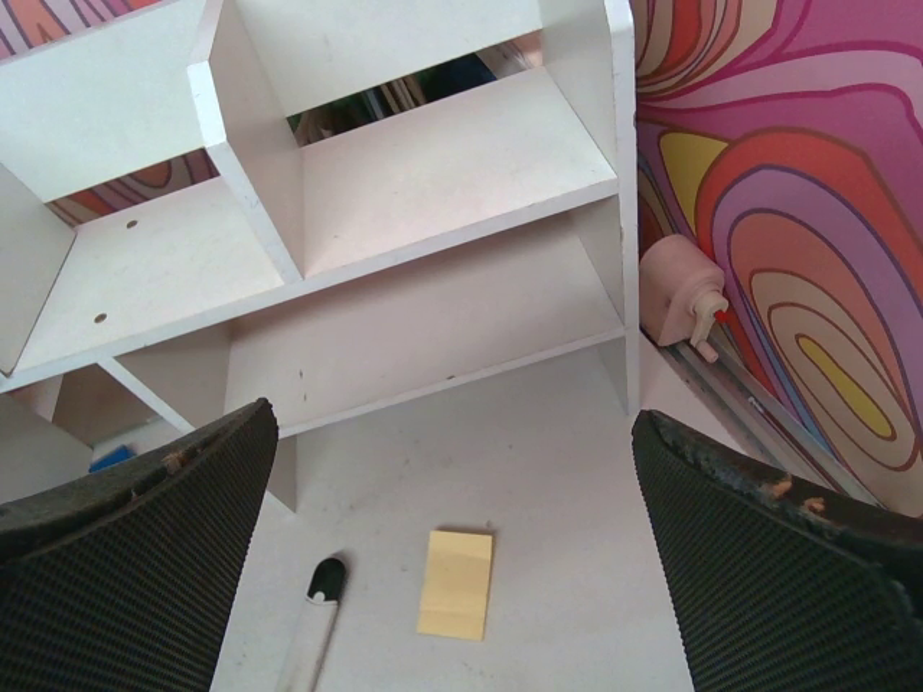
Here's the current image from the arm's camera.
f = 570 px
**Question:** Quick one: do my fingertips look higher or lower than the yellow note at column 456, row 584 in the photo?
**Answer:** higher

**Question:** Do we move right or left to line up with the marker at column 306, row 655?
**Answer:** left

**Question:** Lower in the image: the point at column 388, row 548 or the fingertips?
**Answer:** the point at column 388, row 548

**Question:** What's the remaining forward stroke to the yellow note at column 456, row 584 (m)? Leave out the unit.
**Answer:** 0.06

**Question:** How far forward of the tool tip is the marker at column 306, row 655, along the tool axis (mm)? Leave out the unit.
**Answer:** 14

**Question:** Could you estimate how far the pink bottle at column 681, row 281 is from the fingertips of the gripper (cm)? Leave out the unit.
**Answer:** 39

